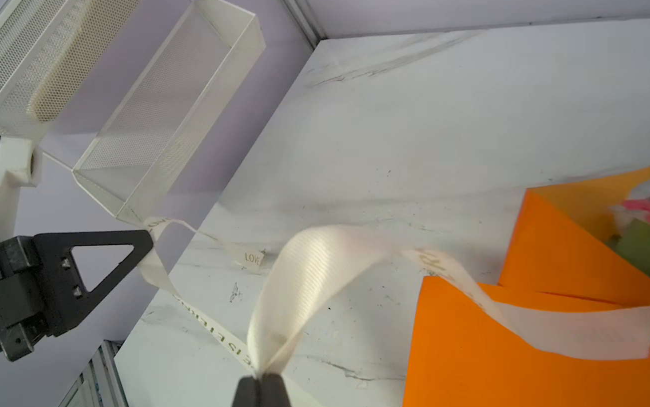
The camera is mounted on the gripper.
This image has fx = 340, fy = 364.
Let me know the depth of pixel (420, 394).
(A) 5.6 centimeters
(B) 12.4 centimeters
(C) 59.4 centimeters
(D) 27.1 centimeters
D
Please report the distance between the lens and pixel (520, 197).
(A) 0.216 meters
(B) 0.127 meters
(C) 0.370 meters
C
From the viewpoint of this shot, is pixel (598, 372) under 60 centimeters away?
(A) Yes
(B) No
A
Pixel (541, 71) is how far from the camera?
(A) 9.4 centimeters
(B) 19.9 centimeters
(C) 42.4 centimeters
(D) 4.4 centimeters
C
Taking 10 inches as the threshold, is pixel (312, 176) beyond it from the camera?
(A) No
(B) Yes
B
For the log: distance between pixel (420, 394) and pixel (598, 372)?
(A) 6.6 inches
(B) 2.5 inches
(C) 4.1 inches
C
